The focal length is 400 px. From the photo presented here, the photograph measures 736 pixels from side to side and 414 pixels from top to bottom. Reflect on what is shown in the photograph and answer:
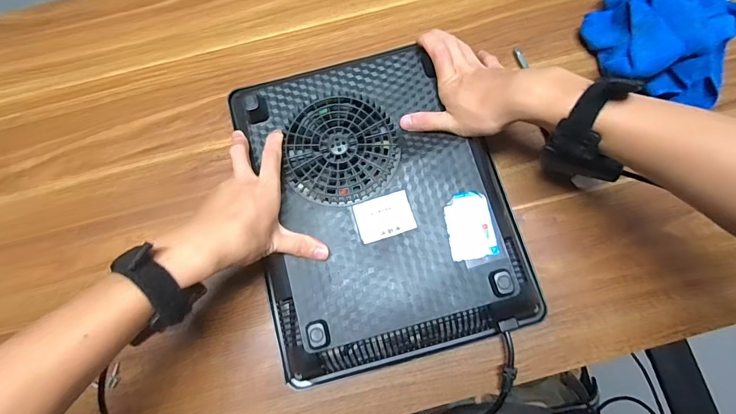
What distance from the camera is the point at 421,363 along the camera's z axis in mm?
416

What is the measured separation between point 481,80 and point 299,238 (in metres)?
0.235

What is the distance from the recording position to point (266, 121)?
1.440 feet

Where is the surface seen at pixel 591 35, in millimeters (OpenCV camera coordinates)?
(265, -203, 474)

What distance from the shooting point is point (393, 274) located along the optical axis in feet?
1.269

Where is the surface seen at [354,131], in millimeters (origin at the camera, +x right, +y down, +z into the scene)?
(-14, -80, 422)

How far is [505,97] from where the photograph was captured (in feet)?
1.185

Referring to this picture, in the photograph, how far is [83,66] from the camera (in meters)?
0.493

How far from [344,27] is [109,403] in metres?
0.499

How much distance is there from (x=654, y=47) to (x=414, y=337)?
0.383 meters

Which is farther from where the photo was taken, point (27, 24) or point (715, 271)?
point (27, 24)

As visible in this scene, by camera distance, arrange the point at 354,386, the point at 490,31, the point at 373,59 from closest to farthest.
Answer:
the point at 354,386 → the point at 373,59 → the point at 490,31

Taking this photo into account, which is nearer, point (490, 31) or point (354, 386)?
point (354, 386)

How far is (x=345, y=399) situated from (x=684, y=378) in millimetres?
433

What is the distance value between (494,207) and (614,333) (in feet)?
0.611

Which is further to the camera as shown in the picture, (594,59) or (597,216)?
(594,59)

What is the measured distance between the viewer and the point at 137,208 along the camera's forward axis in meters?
0.460

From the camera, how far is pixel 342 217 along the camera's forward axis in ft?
1.318

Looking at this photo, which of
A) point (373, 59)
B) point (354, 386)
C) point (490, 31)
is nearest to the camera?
point (354, 386)

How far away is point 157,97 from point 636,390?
803 millimetres

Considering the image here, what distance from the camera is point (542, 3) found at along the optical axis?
510 millimetres

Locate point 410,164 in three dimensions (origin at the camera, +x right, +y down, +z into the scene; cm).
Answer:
(4.4, -4.4, 41.2)

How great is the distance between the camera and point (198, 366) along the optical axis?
42.4cm
